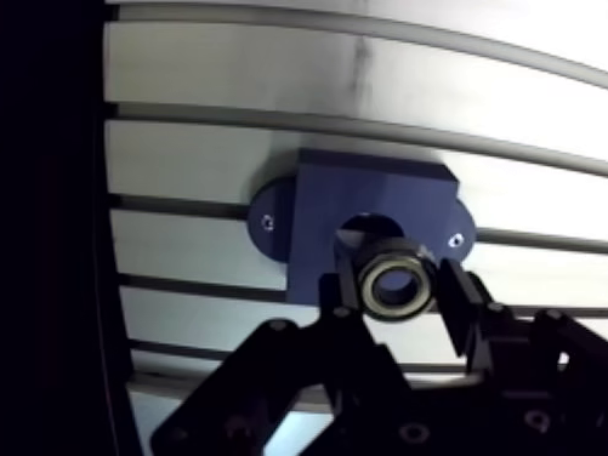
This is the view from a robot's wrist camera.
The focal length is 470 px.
- extra camera distance the blue housing near [352, 200] compared to point [356, 305] (centimeters): 7
- sensor-to-point [345, 80] distance (centimeters): 21
- depth reading for point [607, 324] (centimeters): 27
- point [550, 258] distance to camera (centimeters): 25
- point [512, 223] range from camera (centimeters): 24
- larger camera distance point [404, 271] or point [418, 158]: point [418, 158]
